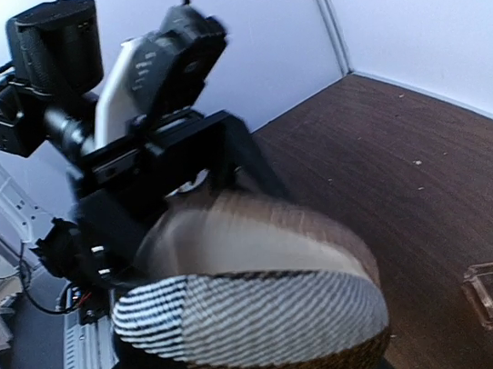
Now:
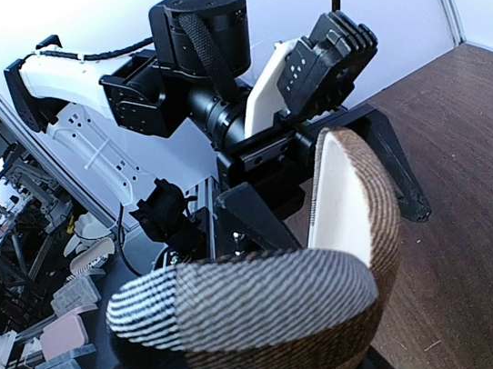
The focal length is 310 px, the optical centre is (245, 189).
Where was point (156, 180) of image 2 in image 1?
[54, 219]
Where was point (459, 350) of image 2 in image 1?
hidden
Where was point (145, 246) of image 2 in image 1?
[49, 283]
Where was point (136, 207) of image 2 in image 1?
[35, 245]
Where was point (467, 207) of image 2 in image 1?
[341, 226]
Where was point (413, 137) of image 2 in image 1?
[293, 166]
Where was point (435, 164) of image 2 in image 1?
[312, 190]
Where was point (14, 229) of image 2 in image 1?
out of view
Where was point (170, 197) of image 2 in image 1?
[66, 235]
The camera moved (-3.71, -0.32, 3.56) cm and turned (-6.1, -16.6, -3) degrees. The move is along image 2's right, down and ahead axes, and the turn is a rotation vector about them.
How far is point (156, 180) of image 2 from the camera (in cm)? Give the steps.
Same point in image 1: (54, 219)
Lens distortion: too large to triangulate
Depth ≈ 48.4 cm
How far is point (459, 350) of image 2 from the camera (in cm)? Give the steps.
Same point in image 1: hidden, so can't triangulate
Depth ≈ 21.6 cm
